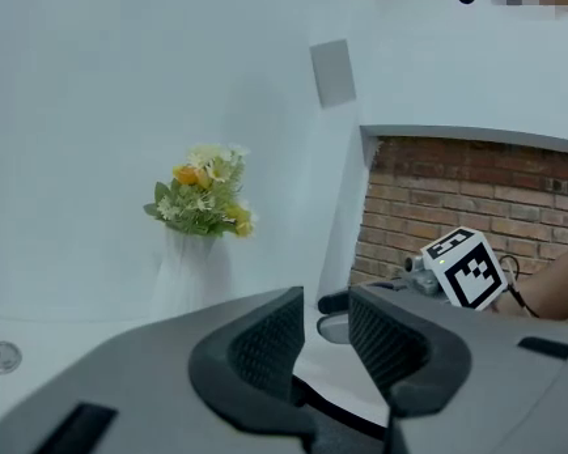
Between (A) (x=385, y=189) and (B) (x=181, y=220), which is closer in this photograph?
(B) (x=181, y=220)

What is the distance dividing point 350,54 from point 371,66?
0.169 meters

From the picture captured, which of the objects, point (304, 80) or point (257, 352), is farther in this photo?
point (304, 80)

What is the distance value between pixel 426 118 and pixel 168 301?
77.3 cm

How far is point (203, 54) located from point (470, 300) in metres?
0.606

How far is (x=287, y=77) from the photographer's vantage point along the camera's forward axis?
20.29 inches

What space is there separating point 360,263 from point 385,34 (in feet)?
3.291

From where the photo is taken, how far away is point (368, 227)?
71.4 cm

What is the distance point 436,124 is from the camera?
43.7cm

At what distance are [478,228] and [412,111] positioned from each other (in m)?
0.457

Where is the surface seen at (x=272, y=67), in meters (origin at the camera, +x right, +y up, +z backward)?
(-0.054, 0.457, -0.471)

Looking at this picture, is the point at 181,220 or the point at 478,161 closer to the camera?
the point at 181,220

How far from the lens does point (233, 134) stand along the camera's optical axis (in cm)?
46.1

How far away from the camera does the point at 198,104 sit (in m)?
0.376

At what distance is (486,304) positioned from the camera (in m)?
0.122

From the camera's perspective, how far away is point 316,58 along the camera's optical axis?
0.532 m

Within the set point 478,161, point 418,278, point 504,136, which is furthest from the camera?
point 478,161

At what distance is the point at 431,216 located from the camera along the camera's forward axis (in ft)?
1.851

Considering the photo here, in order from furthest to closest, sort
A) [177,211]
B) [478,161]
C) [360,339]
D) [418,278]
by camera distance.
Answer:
[478,161] → [177,211] → [418,278] → [360,339]

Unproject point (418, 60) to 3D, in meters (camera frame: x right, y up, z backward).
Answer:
(0.466, 0.608, -0.455)

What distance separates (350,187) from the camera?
2.114 feet

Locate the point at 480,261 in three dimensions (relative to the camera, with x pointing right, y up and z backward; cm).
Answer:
(17.5, -4.0, -12.7)

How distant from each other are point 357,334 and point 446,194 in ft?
2.262
